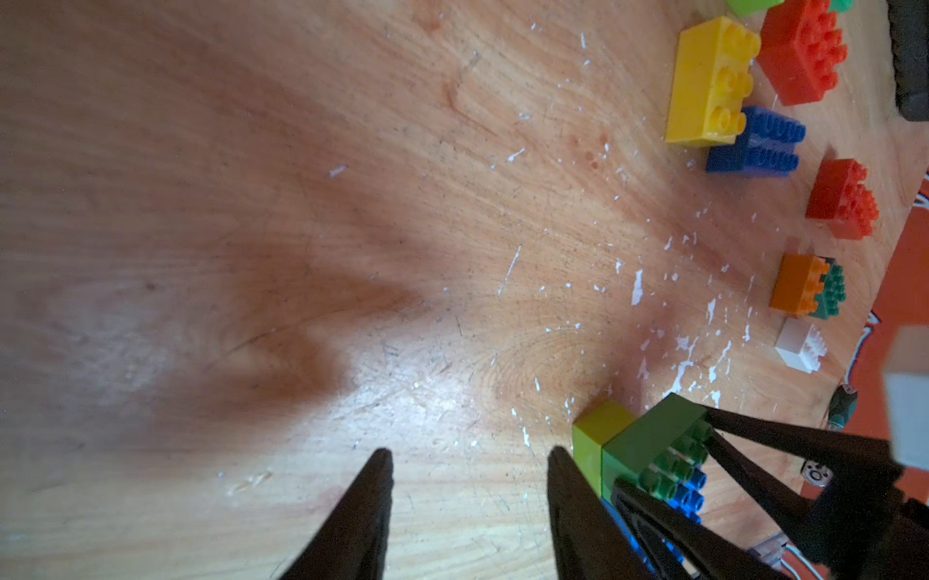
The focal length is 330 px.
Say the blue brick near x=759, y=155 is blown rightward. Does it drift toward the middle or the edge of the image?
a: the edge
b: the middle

a

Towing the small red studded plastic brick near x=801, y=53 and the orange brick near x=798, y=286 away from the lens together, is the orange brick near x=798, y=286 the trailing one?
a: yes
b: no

b

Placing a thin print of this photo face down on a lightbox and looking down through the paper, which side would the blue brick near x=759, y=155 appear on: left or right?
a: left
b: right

a

